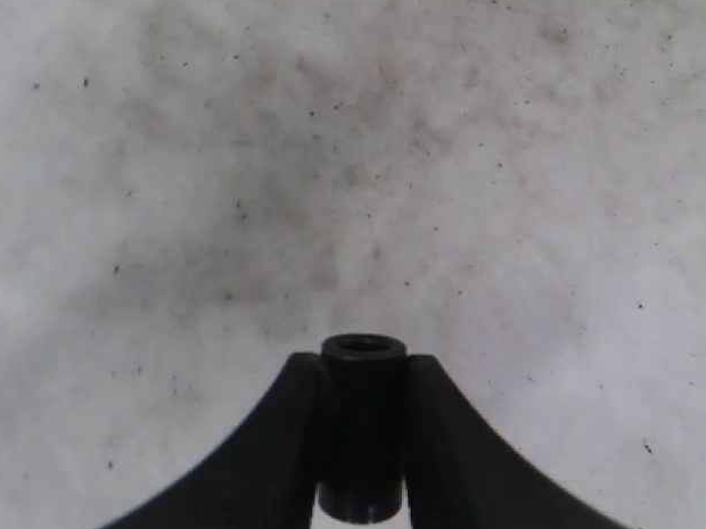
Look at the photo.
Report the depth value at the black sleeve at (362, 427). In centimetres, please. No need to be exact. 11 cm
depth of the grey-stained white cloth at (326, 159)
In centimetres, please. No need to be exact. 16 cm
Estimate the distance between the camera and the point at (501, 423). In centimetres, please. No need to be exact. 17 cm
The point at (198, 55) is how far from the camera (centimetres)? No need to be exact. 15 cm
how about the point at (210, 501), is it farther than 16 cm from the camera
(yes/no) no
